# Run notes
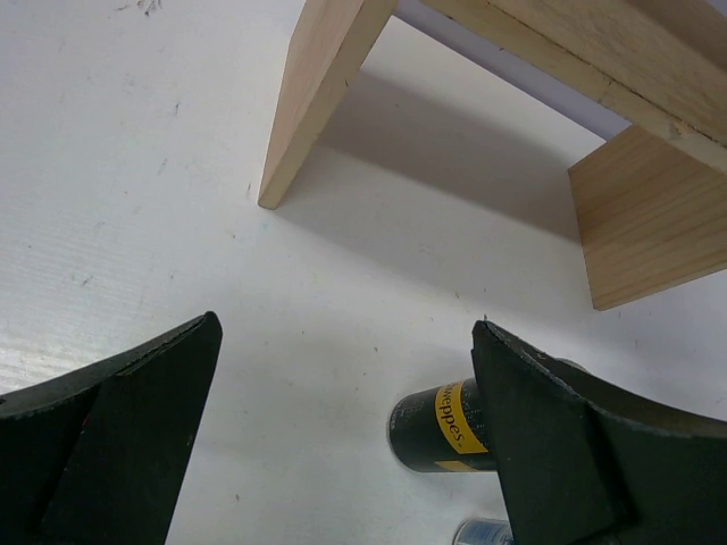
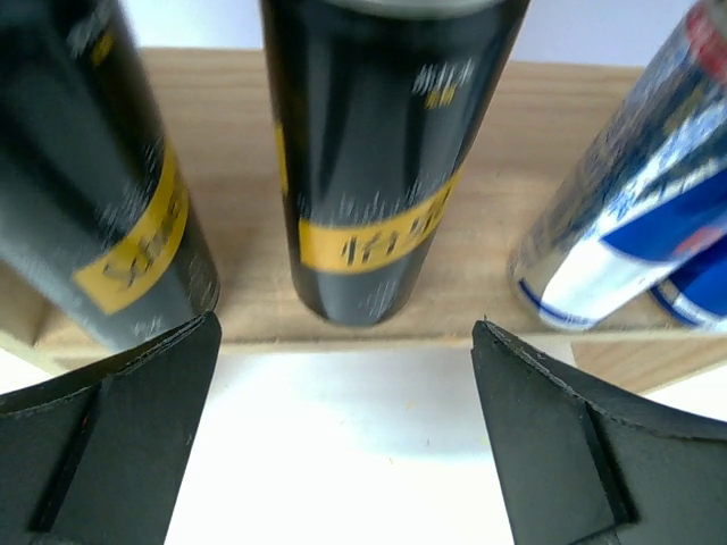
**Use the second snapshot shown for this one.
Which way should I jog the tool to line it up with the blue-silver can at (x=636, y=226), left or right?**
Right, as far as I can tell.

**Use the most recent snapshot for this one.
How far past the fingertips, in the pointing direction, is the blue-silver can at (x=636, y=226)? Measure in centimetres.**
Estimated 2.2 centimeters.

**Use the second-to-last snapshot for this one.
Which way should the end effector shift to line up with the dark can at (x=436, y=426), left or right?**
Right, as far as I can tell.

